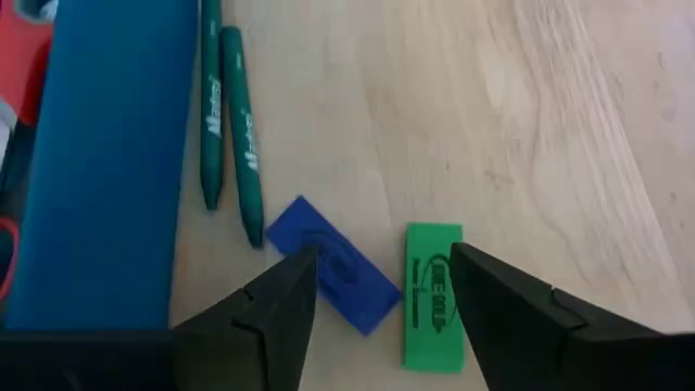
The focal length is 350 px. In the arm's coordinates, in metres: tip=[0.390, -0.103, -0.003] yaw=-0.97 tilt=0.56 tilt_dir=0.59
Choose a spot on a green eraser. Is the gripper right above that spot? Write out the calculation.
Green eraser: pixel (431, 292)
Where the gripper would land: (382, 258)
Offset right in the image ≈ 0.015 m
Offset up in the image ≈ -0.012 m
Image right, in the arm's axes = (cos(yaw), sin(yaw)) = (cos(-0.97), sin(-0.97)) = (0.565, -0.825)
Image up, in the arm's axes = (-sin(yaw), cos(yaw)) = (0.825, 0.565)
Move = offset right * image right + offset up * image up = 0.015 * (0.565, -0.825) + (-0.012) * (0.825, 0.565) = (-0.001, -0.019) m
New position = tip + move = (0.390, -0.103) + (-0.001, -0.019) = (0.389, -0.122) m
Distance to move = sqrt((-0.001)^2 + (-0.019)^2) = 0.019 m
Lined up (within 0.02 m)? 0.019 < 0.02, so yes
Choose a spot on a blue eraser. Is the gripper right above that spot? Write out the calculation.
Blue eraser: pixel (330, 266)
Where the gripper would land: (382, 258)
Offset right in the image ≈ -0.017 m
Offset up in the image ≈ -0.003 m
Image right, in the arm's axes = (cos(yaw), sin(yaw)) = (cos(-0.97), sin(-0.97)) = (0.565, -0.825)
Image up, in the arm's axes = (-sin(yaw), cos(yaw)) = (0.825, 0.565)
Move = offset right * image right + offset up * image up = -0.017 * (0.565, -0.825) + (-0.003) * (0.825, 0.565) = (-0.012, 0.012) m
New position = tip + move = (0.390, -0.103) + (-0.012, 0.012) = (0.378, -0.091) m
Distance to move = sqrt((-0.012)^2 + 0.012^2) = 0.017 m
Lined up (within 0.02 m)? 0.017 < 0.02, so yes
